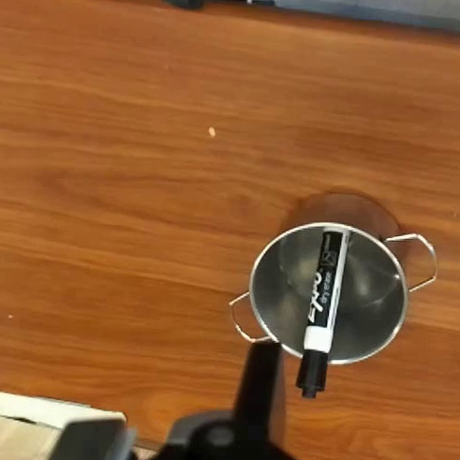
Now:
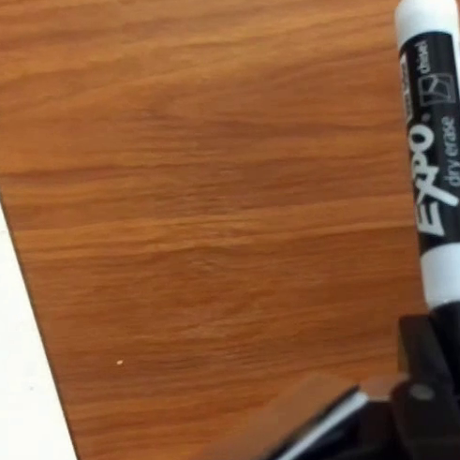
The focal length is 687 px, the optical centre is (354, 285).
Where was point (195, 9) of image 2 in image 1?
[82, 131]
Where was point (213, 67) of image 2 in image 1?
[88, 165]
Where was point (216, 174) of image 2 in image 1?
[82, 224]
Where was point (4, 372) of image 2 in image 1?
hidden
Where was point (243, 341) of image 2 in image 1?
[85, 325]
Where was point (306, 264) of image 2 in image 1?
[130, 291]
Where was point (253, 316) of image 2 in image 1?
[94, 312]
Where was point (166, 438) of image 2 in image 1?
[31, 370]
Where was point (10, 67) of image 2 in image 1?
out of view
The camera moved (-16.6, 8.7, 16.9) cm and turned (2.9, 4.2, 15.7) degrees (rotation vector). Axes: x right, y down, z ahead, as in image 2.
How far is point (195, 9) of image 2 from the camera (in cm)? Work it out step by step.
Match in image 1: (82, 131)
Lens distortion: small
Corrected for the turn = (82, 131) rotated by (-2.9, -4.2, -15.7) degrees = (-3, 250)
Parallax in y = 250 - 9 = 241 px
Pixels from centre = 250 - 285 = -35 px
Depth = (focal length * move down - pixels from centre * move ahead) / parallax = (687 * 8.7 - (-35) * 16.9) / 241 = (5976.9 - (-591.5)) / 241 = 6568.4 / 241 = 27.3 cm
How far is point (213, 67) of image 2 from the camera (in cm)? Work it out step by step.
Match in image 1: (88, 165)
Lens distortion: small
Corrected for the turn = (88, 165) rotated by (-2.9, -4.2, -15.7) degrees = (12, 282)
Parallax in y = 282 - 67 = 215 px
Pixels from centre = 282 - 285 = -3 px
Depth = (focal length * move down - pixels from centre * move ahead) / parallax = (687 * 8.7 - (-3) * 16.9) / 215 = (5976.9 - (-50.7)) / 215 = 6027.6 / 215 = 28.0 cm
